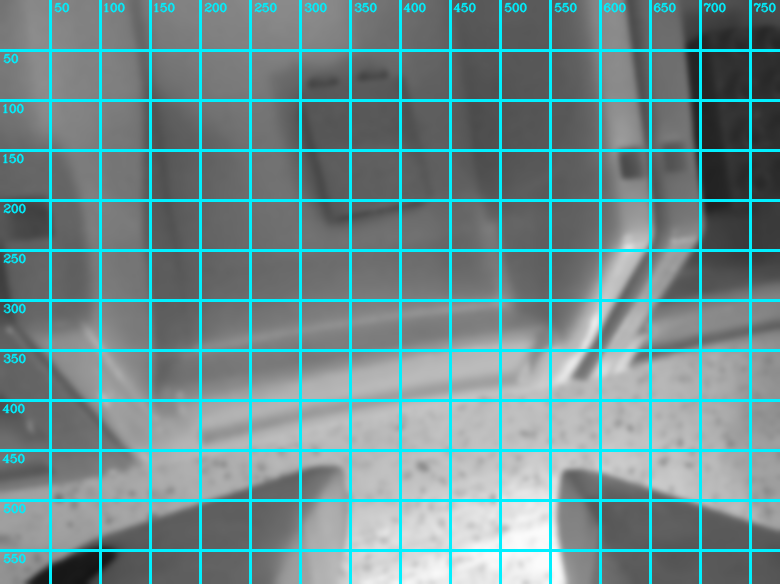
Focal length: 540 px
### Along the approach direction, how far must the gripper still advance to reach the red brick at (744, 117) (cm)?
13.6 centimetres.

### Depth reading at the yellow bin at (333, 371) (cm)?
Roughly 13.4 centimetres from the viewpoint.

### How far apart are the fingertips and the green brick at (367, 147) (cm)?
Looks like 10.7 centimetres.

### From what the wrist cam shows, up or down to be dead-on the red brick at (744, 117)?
Up.

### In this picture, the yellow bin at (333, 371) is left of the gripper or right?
Left.

